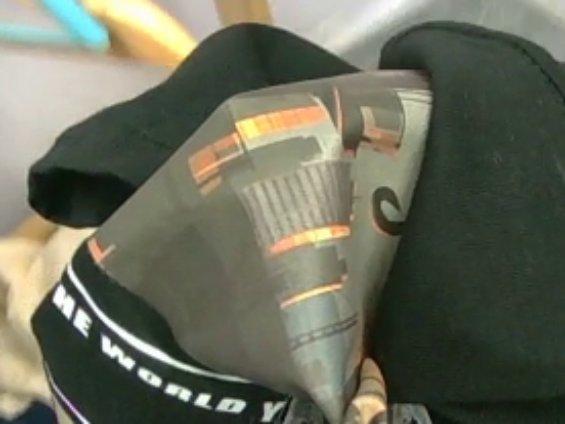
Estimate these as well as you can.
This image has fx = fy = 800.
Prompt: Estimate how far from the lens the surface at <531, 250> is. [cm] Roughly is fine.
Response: 13 cm

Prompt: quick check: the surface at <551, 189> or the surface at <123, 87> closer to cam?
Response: the surface at <551, 189>

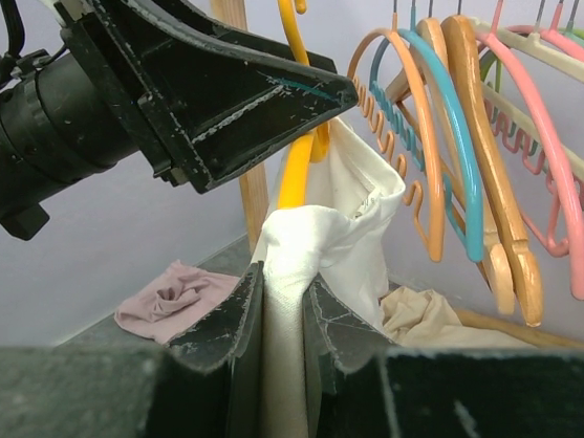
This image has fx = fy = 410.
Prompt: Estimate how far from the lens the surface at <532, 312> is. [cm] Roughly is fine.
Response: 27 cm

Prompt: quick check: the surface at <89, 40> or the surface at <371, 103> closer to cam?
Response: the surface at <89, 40>

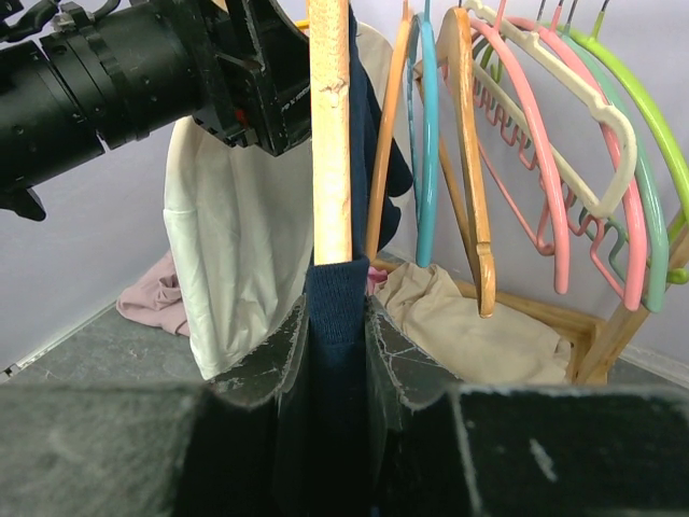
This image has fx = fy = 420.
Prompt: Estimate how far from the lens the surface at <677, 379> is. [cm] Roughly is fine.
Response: 65 cm

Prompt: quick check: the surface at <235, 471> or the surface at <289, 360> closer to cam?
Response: the surface at <235, 471>

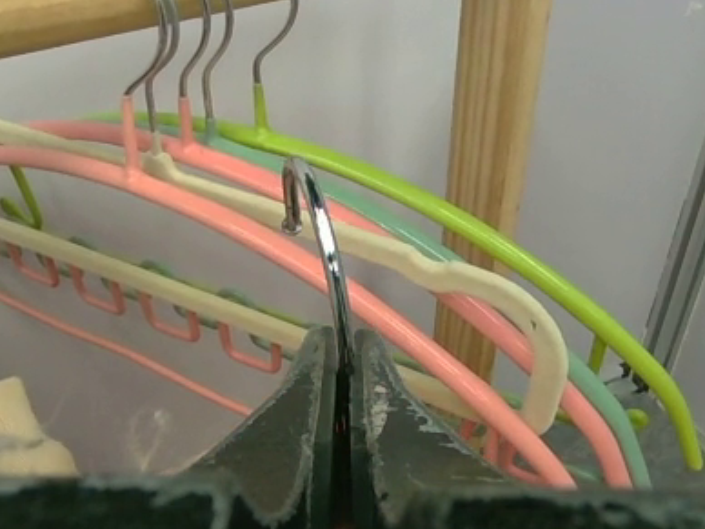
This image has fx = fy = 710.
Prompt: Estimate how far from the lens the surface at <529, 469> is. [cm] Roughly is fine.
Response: 27 cm

